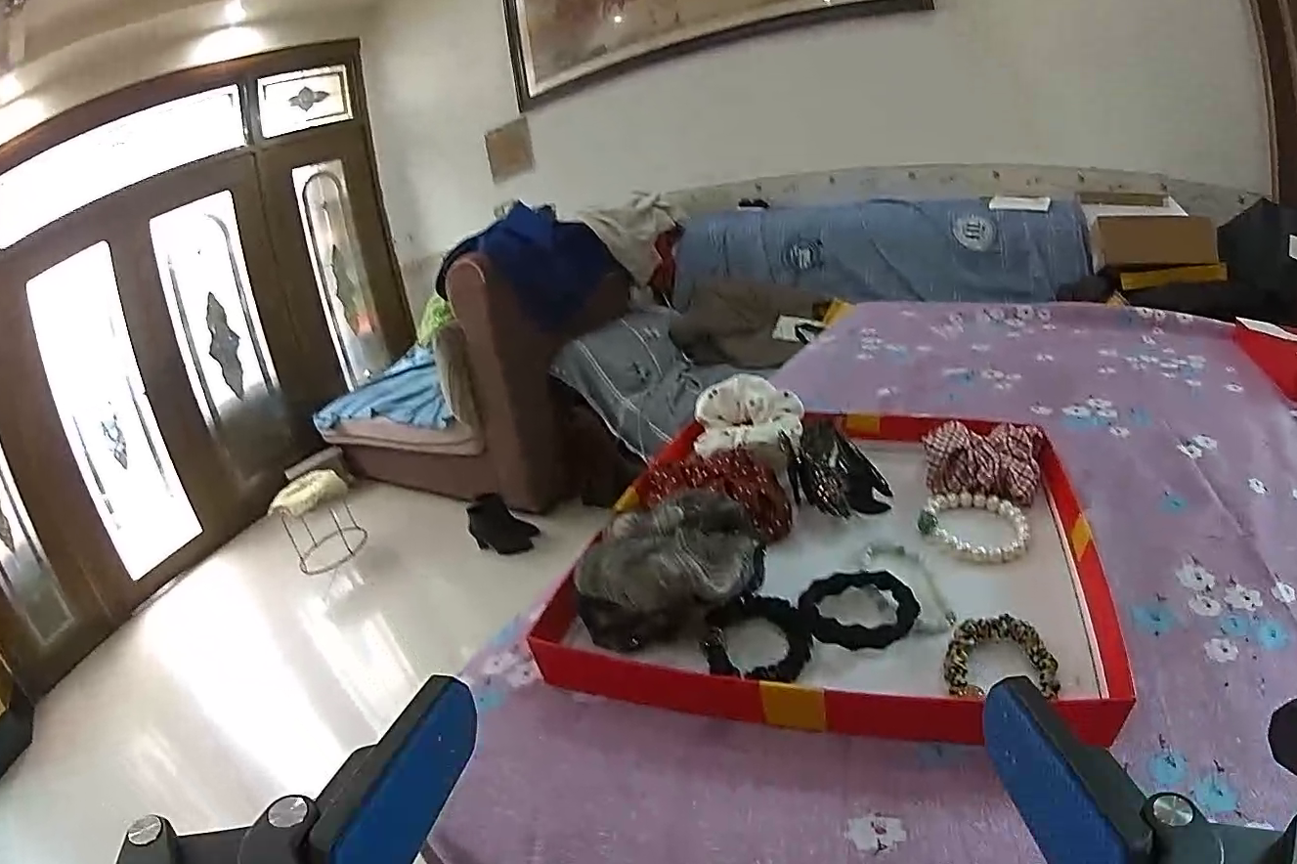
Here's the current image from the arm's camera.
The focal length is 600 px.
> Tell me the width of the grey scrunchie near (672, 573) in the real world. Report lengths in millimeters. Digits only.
89
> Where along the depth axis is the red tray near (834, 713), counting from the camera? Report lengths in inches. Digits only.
8.7
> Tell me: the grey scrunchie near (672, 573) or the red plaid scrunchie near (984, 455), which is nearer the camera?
grey scrunchie
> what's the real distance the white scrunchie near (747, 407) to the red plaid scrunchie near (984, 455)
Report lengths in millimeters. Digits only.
170
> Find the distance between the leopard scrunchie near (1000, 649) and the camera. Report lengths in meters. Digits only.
0.252
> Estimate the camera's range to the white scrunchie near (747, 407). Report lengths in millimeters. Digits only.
429
